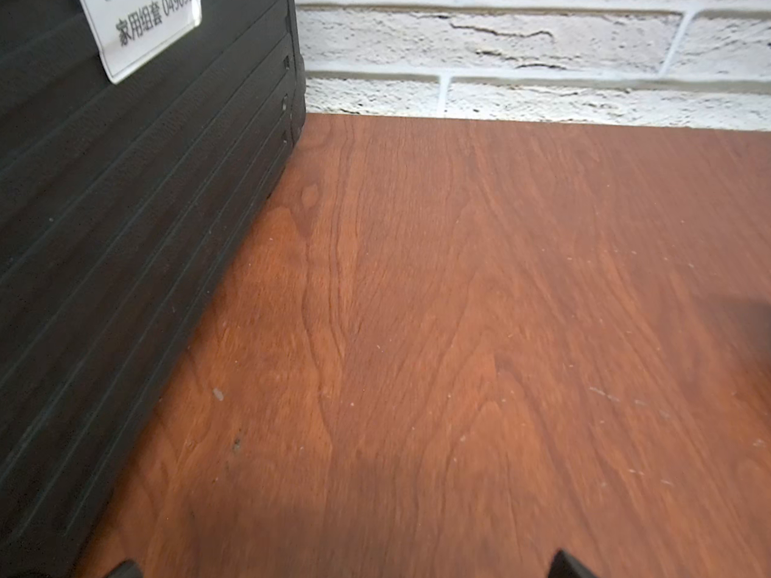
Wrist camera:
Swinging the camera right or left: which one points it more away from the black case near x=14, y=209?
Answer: right
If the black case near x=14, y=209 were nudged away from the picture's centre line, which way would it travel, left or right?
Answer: left
